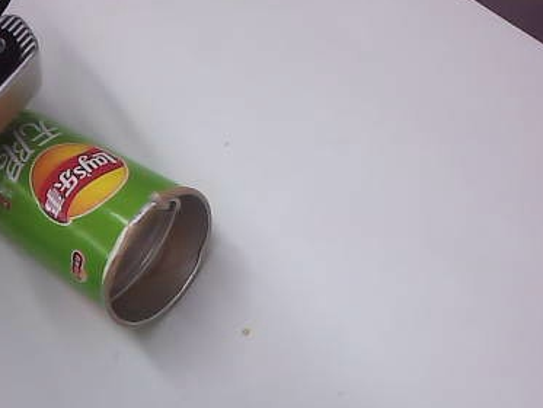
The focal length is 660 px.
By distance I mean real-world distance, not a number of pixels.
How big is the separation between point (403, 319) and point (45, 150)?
0.590 ft

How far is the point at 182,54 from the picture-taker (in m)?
0.41

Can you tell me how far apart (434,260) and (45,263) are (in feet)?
0.59

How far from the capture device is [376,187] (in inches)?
13.61

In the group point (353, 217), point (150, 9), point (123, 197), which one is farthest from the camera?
point (150, 9)

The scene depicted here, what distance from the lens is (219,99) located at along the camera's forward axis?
0.39 meters

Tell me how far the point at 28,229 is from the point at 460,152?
0.706ft

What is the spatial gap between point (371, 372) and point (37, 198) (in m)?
0.17

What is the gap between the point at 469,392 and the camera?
289mm

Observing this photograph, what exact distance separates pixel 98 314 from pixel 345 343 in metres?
0.12

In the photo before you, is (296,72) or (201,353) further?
(296,72)

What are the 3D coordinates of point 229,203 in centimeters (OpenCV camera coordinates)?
(-2.2, 0.0, 35.3)

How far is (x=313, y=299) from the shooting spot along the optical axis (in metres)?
0.32

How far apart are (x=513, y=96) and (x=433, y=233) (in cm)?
8.8

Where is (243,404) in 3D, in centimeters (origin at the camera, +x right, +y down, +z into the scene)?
(-1.2, 9.1, 29.7)

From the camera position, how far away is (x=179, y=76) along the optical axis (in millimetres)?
402

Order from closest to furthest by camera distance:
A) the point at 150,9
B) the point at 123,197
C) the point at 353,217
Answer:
the point at 123,197, the point at 353,217, the point at 150,9

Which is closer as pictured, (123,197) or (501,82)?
(123,197)

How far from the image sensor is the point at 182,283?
0.33m

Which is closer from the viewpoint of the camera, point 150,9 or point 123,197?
point 123,197

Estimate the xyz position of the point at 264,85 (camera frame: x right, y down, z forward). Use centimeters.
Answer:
(-0.5, -6.8, 38.9)

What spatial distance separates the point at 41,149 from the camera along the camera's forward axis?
29.1cm

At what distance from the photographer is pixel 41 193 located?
0.28m
